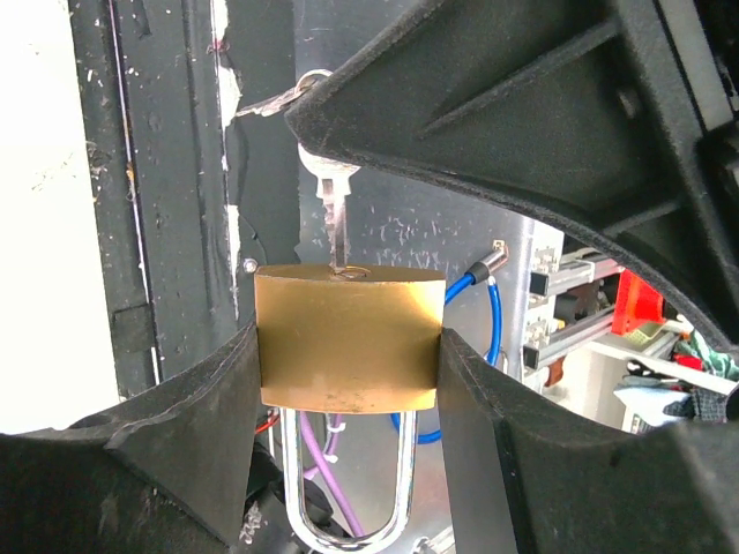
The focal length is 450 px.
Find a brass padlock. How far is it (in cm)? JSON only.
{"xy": [350, 335], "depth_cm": 13.1}
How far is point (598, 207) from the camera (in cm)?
10.3
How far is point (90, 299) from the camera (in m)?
0.297
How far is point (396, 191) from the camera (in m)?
0.451
